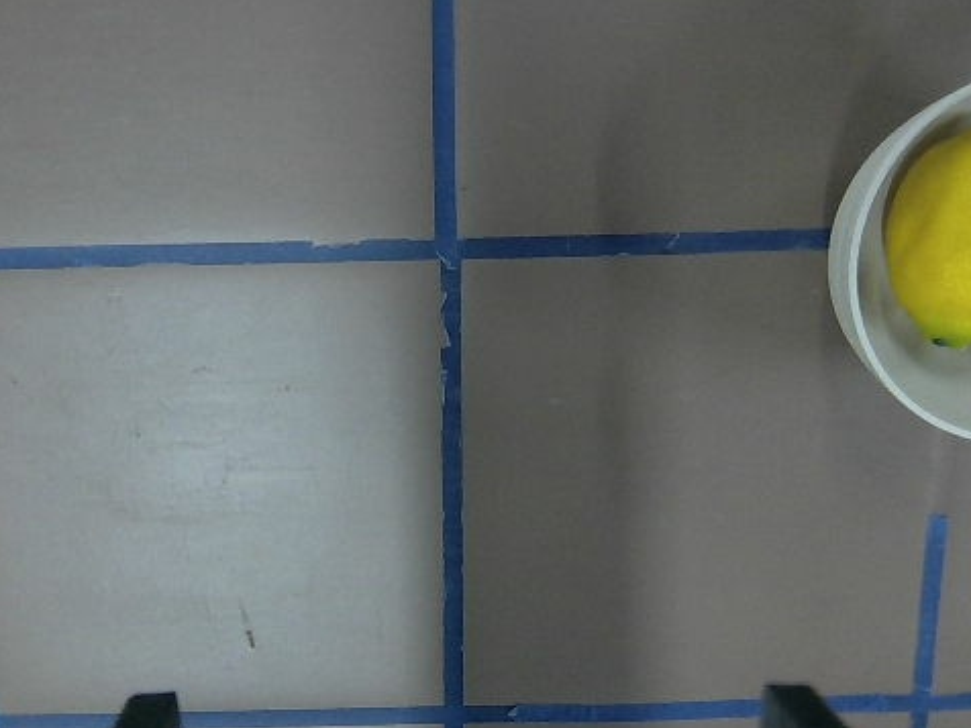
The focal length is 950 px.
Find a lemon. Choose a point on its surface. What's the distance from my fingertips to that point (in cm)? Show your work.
Where the fingertips would meet: pixel (464, 707), depth ≈ 16.0 cm
Lemon: pixel (963, 213), depth ≈ 38.5 cm
Forward = object depth - fingertip depth = 38.5 - 16.0 = 22.5 cm
Right of the fingertips ≈ 22.1 cm
Down from the fingertips ≈ -12.1 cm
Total distance = √(forward² + right² + down²) = √(22.5² + 22.1² + (-12.1)²) = 33.8 cm
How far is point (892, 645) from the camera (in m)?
0.481
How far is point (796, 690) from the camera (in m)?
0.140
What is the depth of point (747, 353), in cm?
45.1
